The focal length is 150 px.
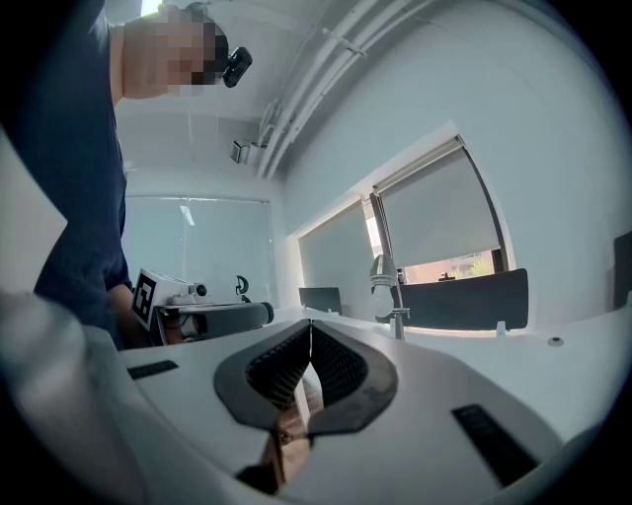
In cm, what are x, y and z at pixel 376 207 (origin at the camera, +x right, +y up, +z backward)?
(49.2, 35.0, -114.7)

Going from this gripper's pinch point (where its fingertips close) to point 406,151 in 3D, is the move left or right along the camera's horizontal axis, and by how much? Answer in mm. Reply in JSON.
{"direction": "right", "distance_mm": 552}

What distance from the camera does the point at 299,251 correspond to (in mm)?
2270

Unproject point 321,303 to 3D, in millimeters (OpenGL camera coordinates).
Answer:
(50, -534, -1454)

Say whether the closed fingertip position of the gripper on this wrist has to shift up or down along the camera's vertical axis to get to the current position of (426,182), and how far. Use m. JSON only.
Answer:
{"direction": "up", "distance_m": 0.494}

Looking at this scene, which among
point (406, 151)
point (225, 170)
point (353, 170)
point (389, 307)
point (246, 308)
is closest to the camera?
point (246, 308)

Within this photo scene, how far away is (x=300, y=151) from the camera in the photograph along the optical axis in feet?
6.113

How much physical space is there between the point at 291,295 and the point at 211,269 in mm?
1134

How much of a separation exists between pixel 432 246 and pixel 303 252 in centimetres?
162.7

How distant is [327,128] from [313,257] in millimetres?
1531

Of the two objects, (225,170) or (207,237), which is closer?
(207,237)

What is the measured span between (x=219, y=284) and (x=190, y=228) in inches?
32.95

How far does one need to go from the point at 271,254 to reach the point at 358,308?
1375 mm

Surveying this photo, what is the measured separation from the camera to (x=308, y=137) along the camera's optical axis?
66.26 inches

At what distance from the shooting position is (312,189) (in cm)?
161.5

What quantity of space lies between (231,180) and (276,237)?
3.644 feet

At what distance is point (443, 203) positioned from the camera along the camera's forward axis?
2.375ft

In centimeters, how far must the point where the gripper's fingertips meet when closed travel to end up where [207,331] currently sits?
9.6

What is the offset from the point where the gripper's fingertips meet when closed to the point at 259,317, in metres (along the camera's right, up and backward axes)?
(-0.047, -0.011, -0.024)

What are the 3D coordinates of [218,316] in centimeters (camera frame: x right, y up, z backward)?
(-8.9, -6.0, -11.6)

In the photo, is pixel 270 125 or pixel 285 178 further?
pixel 285 178

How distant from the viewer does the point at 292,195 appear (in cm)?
206.5

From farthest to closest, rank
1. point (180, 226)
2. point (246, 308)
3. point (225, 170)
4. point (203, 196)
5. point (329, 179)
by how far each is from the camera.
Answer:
1. point (225, 170)
2. point (203, 196)
3. point (180, 226)
4. point (329, 179)
5. point (246, 308)

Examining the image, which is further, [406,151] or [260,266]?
[260,266]

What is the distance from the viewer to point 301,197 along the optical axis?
71.98 inches

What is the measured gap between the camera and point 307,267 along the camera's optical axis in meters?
2.061

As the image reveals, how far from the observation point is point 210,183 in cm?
180.5
